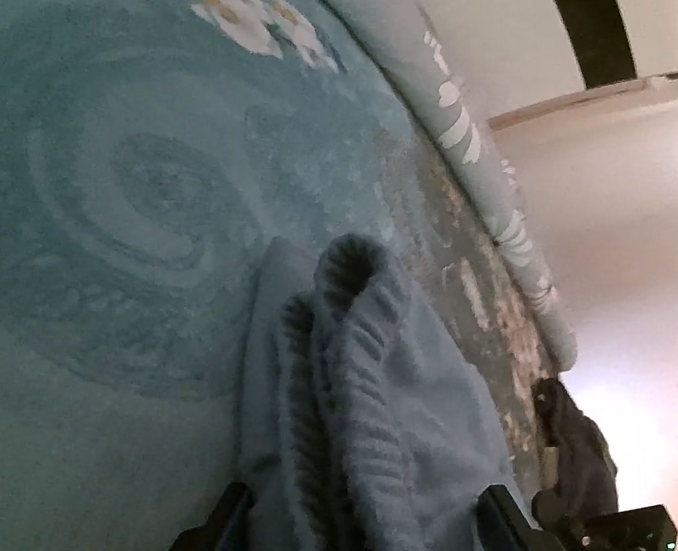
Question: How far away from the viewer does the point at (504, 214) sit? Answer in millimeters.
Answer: I'd say 646 millimeters.

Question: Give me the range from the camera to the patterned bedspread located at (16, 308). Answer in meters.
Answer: I'd estimate 0.079 meters.

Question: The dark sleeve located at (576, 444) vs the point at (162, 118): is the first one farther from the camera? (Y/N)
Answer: Y

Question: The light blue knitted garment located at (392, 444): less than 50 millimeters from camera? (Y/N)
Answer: N

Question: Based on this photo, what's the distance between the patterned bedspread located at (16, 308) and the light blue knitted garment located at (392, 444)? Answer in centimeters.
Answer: I'd say 9.7 centimeters.

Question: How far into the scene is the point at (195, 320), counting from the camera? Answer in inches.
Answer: About 4.9 inches from the camera.

